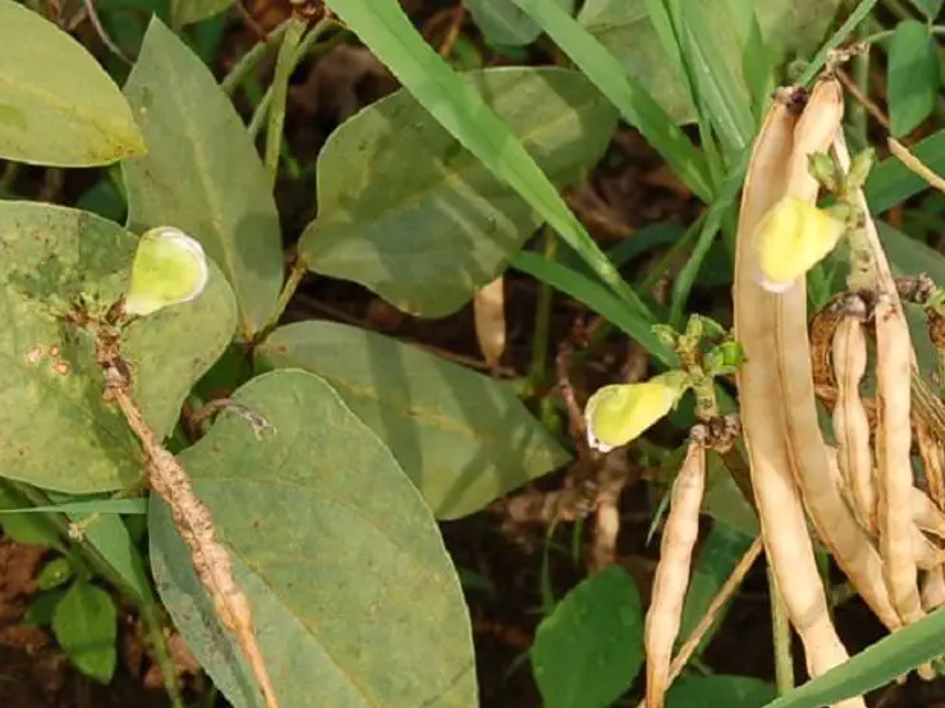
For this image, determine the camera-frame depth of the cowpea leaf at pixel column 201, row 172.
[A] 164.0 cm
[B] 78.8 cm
[B] 78.8 cm
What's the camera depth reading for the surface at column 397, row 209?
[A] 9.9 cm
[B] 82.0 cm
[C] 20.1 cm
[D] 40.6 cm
[B] 82.0 cm
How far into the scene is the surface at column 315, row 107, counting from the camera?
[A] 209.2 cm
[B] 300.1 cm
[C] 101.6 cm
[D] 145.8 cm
[C] 101.6 cm
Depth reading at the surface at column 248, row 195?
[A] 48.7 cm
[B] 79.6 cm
[B] 79.6 cm
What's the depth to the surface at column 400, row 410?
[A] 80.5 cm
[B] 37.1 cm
[A] 80.5 cm
